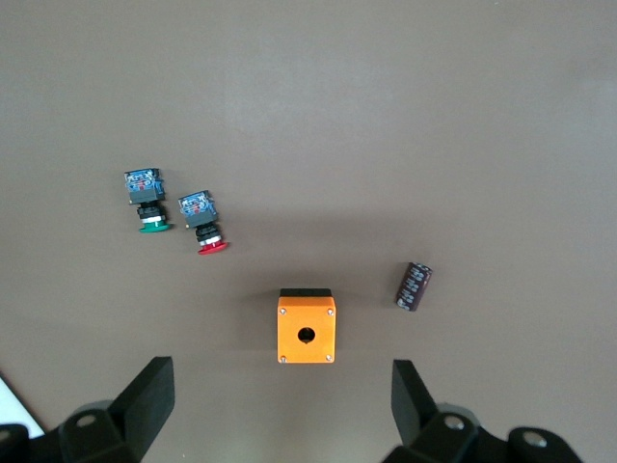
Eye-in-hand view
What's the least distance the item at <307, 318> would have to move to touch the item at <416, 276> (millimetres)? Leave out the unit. 93
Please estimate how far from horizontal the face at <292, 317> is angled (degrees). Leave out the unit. 3
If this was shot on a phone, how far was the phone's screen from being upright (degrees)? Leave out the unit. 77
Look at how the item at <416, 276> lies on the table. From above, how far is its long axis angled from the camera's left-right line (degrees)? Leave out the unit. 70
